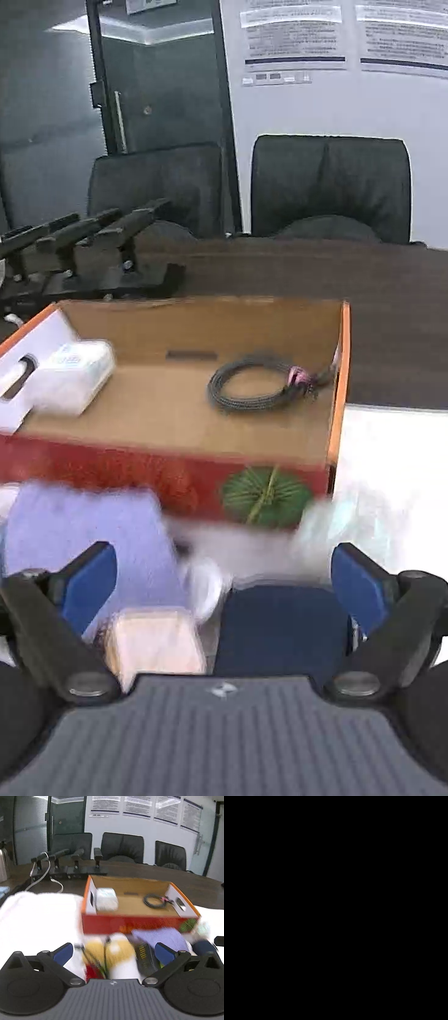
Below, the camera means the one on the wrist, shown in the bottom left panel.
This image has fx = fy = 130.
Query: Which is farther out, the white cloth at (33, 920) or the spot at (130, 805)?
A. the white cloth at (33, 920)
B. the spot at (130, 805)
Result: B
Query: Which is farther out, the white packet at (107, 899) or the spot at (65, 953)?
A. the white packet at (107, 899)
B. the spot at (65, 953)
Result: A
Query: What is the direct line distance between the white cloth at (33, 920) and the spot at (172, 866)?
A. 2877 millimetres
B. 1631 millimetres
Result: B
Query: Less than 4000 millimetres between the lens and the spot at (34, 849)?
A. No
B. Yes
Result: B
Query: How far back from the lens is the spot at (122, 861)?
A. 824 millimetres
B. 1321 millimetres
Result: B
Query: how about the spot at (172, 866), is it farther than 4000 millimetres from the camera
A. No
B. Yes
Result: A
